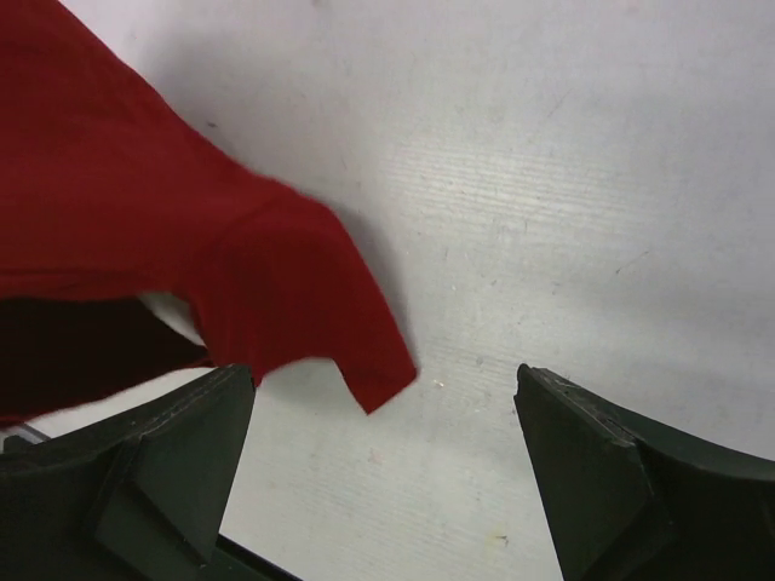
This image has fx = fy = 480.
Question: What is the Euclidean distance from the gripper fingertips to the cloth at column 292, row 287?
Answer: 0.170 meters.

